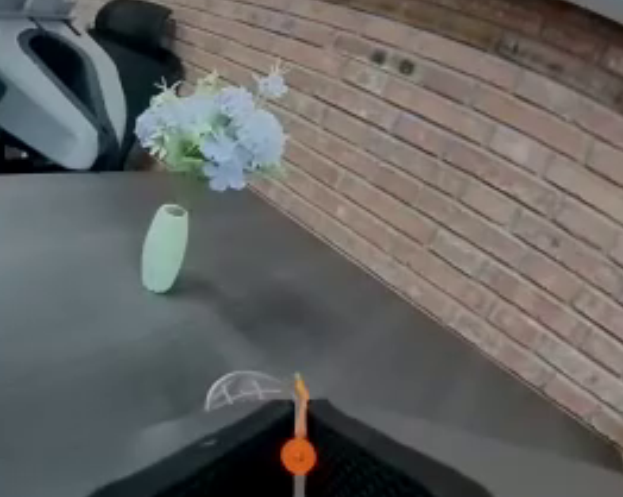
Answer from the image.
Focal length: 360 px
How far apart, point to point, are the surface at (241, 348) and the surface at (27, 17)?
16.8 in
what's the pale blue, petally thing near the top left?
a bunch of flowers
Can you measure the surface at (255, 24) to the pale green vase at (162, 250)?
30.1 in
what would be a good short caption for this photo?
tabletop scene by a brick wall
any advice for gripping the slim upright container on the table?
grip it gently around the middle and keep it upright so it doesn't tip over.
